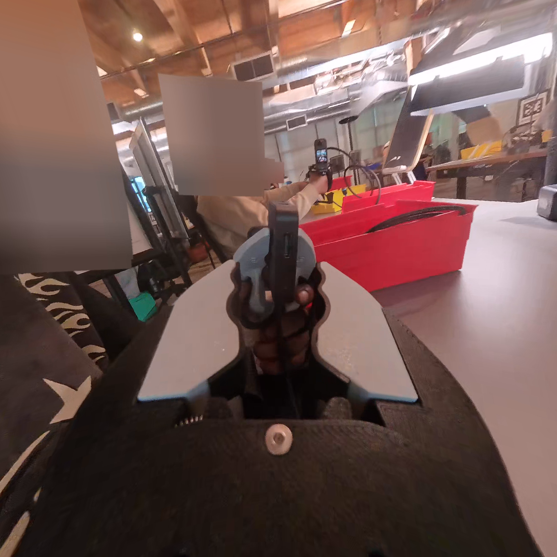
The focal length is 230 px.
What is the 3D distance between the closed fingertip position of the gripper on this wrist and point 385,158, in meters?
1.33

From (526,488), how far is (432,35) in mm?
6329

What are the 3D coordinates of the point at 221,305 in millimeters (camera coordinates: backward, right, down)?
(-93, -23, 11)

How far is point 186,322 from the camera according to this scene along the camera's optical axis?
8.4 centimetres

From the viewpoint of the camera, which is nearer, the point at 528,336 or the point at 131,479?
the point at 131,479

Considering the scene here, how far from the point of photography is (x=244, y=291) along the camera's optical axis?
0.19 m

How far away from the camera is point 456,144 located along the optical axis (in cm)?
402.4

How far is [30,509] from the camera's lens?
140 mm

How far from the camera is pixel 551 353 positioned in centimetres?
21.1

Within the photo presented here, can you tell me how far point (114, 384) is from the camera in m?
0.06

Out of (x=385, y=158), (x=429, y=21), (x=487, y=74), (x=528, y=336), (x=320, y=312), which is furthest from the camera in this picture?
(x=429, y=21)

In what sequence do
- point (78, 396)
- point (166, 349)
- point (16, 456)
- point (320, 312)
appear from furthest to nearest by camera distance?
point (78, 396) > point (16, 456) > point (320, 312) > point (166, 349)

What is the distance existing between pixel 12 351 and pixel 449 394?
0.893 ft

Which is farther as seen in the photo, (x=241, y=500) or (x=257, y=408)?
(x=257, y=408)

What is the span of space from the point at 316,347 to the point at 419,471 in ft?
0.12

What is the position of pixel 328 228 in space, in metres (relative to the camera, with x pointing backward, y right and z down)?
(-0.538, 0.114, -0.115)

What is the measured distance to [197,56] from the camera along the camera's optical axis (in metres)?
3.86

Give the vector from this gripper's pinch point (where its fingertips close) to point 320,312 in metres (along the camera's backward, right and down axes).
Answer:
(0.046, 0.018, 0.023)

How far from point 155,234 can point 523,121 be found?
4046 mm

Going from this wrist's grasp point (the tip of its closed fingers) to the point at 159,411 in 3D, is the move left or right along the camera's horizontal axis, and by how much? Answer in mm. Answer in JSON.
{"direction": "left", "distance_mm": 30}

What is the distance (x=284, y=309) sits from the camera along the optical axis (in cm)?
19.5

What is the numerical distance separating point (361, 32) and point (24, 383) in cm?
553.2

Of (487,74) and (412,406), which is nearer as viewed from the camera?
(412,406)

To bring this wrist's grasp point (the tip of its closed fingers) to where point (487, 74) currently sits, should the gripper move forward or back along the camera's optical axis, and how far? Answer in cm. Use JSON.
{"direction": "forward", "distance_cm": 40.6}

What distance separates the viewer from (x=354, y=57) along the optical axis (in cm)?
386.8

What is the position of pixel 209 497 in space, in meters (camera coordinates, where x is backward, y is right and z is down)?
(-0.042, -0.012, 0.039)

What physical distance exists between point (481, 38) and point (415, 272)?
6.32 m
